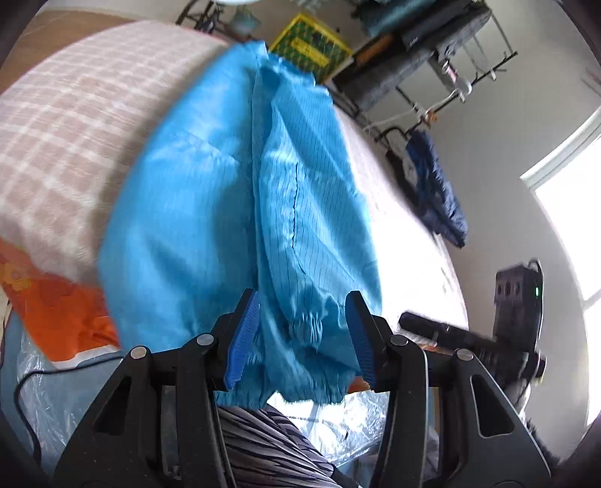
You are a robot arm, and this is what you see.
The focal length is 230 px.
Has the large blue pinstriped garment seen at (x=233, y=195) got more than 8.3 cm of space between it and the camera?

yes

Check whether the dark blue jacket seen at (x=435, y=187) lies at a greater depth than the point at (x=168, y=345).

yes

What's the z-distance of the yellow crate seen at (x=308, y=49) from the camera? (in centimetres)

about 80.2 cm

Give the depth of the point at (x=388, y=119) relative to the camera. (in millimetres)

about 1379 mm

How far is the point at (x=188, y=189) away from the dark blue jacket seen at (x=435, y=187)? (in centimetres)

about 57.1 cm

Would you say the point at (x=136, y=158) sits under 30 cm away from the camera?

yes

